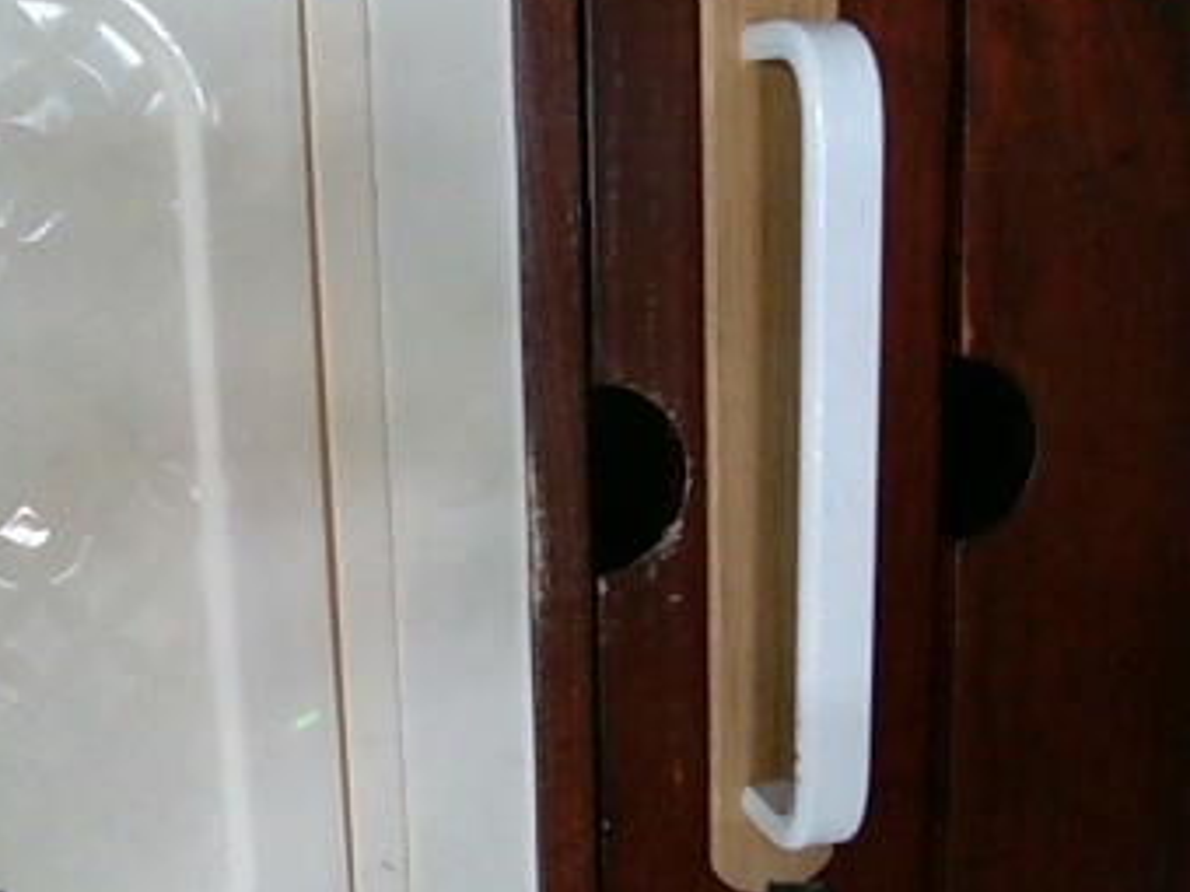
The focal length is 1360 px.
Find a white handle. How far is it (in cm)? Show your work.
Position in the image: (803, 813)
Edges: (813, 26), (813, 844)
Size in the image = 844 - 26 = 818 px
True size ≈ 16.2 cm
Distance from the camera = focal length · true size / size in the image = 1360 · 16.2 / 818 = 26.9 cm
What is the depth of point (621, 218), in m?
0.273
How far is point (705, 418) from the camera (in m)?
0.285
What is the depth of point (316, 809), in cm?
28.4
